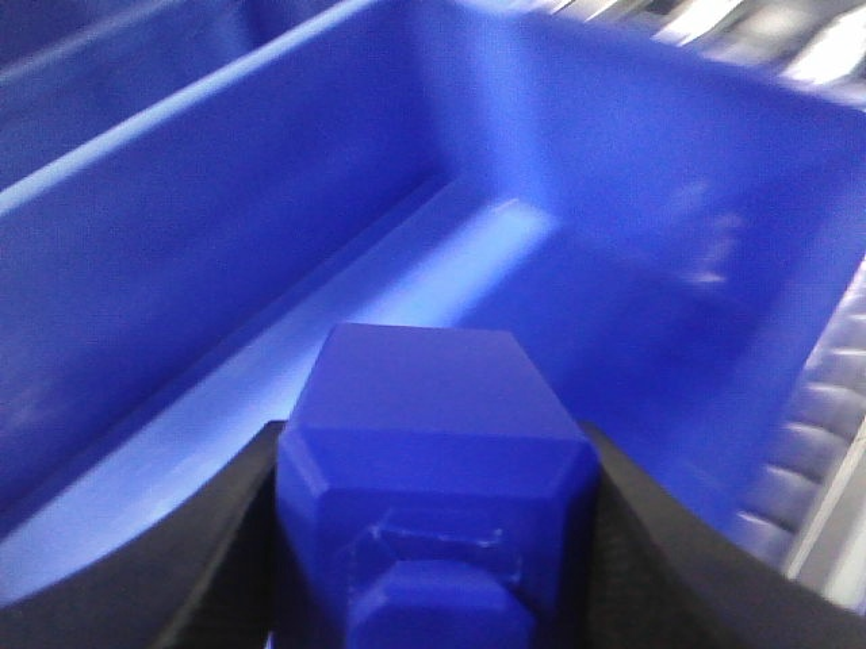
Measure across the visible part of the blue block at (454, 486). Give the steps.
Physical size ≈ 4.4 cm
Edges: (276, 486), (596, 486)
Size in the image = 596 − 276 = 320 px
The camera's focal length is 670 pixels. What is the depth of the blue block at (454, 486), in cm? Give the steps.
Distance = focal length × physical size ÷ size in the image = 670 × 4.4 ÷ 320 = 9.2 cm
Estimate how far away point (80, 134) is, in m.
0.49
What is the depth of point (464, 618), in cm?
7.9
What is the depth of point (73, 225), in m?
0.35
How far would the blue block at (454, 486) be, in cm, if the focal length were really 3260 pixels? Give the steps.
Distance = focal length × physical size ÷ size in the image = 3260 × 4.4 ÷ 320 = 44.8 cm
